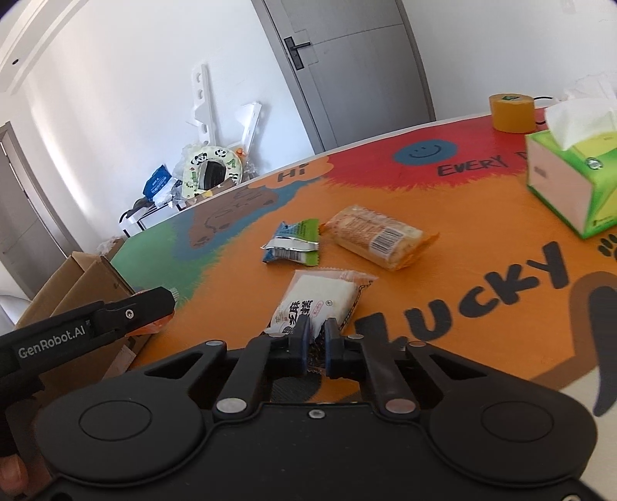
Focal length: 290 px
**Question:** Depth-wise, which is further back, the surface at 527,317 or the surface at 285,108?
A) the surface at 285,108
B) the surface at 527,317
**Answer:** A

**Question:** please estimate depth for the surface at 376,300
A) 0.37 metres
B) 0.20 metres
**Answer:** B

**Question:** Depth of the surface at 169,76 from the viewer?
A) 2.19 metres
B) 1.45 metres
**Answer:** B

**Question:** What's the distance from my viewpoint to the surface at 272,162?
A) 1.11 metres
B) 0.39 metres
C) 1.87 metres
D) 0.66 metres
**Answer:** C

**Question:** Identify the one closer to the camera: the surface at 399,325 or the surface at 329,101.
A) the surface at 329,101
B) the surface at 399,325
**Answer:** B

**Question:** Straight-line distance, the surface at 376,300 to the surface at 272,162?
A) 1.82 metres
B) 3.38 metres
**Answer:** A

